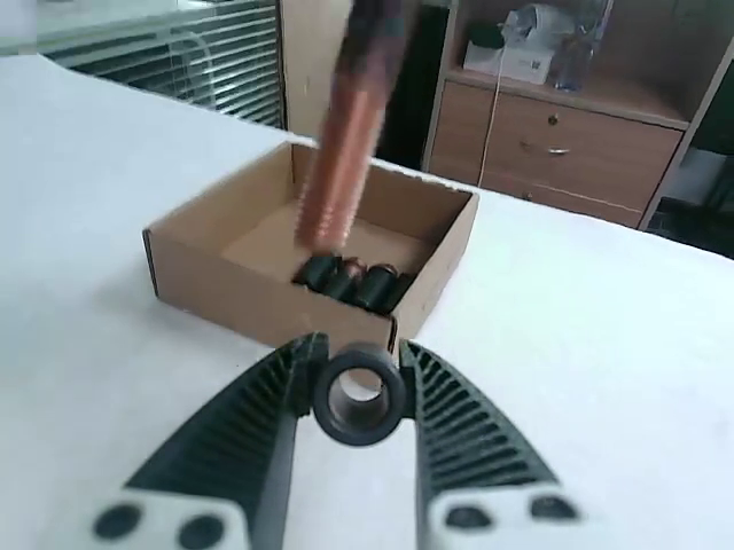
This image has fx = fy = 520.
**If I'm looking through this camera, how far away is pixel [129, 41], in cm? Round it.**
103 cm

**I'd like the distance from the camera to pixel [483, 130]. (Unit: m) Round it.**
1.63 m

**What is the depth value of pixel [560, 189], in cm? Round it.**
164 cm

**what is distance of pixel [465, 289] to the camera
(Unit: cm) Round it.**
36 cm

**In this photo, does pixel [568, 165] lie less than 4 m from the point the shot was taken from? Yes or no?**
Yes

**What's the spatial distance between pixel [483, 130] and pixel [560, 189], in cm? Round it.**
31 cm

